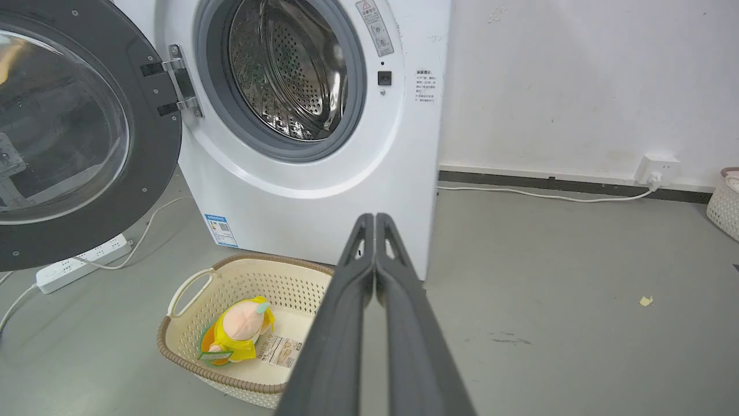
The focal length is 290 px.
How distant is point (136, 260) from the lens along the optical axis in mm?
843

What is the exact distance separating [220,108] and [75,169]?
262mm

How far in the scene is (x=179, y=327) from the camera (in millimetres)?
509

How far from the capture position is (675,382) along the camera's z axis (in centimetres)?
48.3

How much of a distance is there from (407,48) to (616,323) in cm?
70.8

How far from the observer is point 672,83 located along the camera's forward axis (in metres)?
0.755

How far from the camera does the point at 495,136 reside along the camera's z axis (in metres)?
0.975

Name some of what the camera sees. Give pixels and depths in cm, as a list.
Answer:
- white power strip [79,266]: 78.8 cm

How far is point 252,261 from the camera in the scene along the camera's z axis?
603 millimetres

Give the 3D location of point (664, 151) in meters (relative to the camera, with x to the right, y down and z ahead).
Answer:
(0.932, -0.172, 0.856)

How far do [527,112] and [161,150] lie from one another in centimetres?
100.3

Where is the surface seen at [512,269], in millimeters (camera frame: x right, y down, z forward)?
(375, 168, 740)

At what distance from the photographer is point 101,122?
46.0 centimetres

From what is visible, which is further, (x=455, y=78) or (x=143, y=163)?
(x=455, y=78)

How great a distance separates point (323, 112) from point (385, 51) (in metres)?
0.519

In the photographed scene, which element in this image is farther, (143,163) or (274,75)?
(274,75)

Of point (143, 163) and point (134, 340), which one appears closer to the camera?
point (143, 163)

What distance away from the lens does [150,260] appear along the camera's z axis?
839 millimetres
